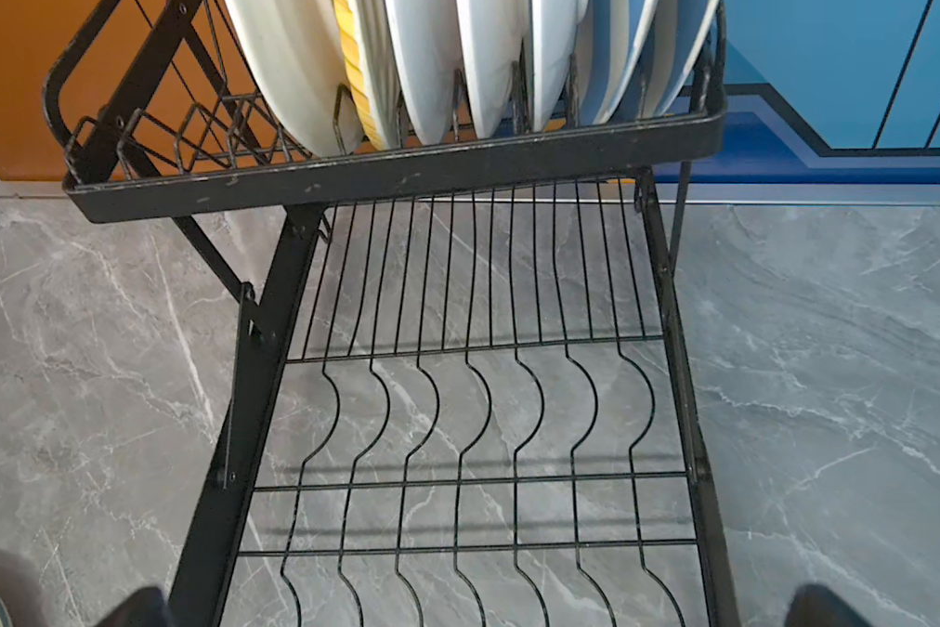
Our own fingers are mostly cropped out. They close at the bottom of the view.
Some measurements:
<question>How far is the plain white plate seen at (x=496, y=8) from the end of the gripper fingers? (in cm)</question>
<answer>about 17.1 centimetres</answer>
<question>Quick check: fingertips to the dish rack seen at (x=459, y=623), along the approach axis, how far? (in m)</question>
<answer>about 0.177 metres</answer>
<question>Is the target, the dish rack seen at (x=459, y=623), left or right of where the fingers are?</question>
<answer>left</answer>
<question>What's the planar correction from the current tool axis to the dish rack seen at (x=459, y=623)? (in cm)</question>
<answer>left by 1.4 centimetres / down by 24.9 centimetres</answer>
